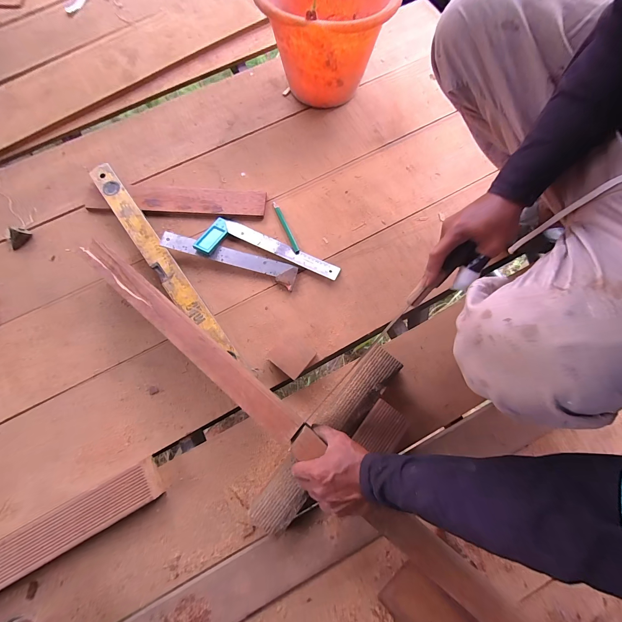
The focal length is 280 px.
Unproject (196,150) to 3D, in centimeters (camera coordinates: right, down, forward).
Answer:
(-28.3, -39.7, 68.3)

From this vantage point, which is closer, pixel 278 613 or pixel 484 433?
pixel 278 613

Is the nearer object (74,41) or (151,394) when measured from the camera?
(151,394)

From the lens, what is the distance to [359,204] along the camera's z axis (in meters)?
0.659

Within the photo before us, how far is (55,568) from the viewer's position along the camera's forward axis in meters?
0.485

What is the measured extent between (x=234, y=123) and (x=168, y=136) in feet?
0.554

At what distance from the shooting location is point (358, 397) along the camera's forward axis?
51.4 cm

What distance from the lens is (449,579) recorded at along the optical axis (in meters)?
0.398

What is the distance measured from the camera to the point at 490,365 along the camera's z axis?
0.247 meters

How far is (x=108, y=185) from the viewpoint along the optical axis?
0.625 metres

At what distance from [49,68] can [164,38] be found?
0.313m

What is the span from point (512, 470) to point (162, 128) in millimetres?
936

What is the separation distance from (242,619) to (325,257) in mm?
680

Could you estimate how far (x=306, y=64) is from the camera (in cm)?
60.3

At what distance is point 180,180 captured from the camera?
65.4cm

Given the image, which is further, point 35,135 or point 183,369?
point 35,135

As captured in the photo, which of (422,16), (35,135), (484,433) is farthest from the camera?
(422,16)

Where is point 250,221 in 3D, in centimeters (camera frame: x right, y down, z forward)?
(-13.9, -20.8, 63.9)

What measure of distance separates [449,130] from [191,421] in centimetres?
90.7

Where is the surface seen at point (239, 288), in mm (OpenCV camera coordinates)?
(-158, -49, 608)

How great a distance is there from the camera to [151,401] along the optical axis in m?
0.554

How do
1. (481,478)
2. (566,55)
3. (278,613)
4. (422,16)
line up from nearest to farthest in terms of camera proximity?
(481,478) → (566,55) → (278,613) → (422,16)

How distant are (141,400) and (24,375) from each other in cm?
24.8
